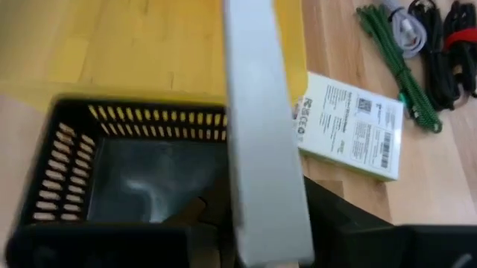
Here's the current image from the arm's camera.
move needed by the fingertips to reach the white flat pack located at x=260, y=149, gripper frame
Report lengths in cm. -> 0.4 cm left / 2.9 cm up / 3.6 cm back
my fingertips and the black slotted bin located at x=134, y=171: how far apart? Report lengths in cm. -> 14.7 cm
